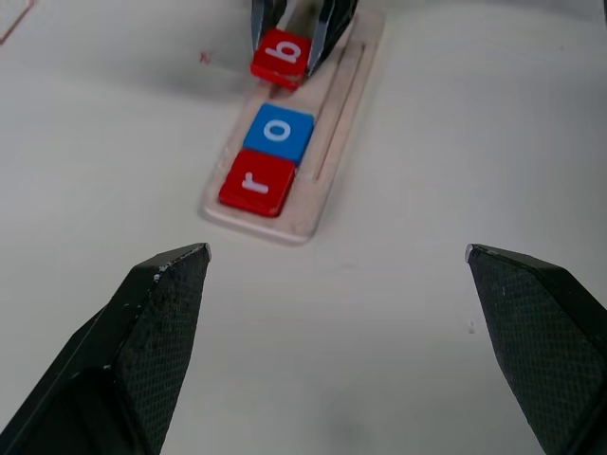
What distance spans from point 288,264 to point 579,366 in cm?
12.3

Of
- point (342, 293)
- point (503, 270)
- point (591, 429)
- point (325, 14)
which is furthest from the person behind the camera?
point (325, 14)

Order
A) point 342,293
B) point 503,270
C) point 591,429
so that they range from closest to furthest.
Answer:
point 591,429 < point 503,270 < point 342,293

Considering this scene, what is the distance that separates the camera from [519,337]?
0.079 meters

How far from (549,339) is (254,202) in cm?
13.2

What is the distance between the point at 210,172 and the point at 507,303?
15.0 centimetres

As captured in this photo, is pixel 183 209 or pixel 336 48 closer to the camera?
pixel 183 209

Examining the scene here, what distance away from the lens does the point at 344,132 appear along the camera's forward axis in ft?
0.657

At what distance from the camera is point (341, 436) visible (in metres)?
0.142

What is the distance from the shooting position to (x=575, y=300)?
6.7 centimetres

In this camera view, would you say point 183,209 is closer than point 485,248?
No

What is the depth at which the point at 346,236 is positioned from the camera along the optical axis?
7.02 inches

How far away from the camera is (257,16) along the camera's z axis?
0.207 m

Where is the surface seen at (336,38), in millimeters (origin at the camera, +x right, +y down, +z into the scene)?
(18, -106, 207)

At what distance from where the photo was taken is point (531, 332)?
0.243 ft

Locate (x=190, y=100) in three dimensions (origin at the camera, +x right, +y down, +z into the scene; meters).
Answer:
(-0.063, -0.072, 0.209)

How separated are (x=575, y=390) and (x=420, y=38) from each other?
226 mm

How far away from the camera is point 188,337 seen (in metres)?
0.084

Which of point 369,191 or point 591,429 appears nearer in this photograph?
point 591,429

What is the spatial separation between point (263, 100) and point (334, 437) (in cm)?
16.7

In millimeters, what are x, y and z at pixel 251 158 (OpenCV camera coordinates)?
(-26, -35, 186)

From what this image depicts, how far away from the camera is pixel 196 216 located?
181 millimetres
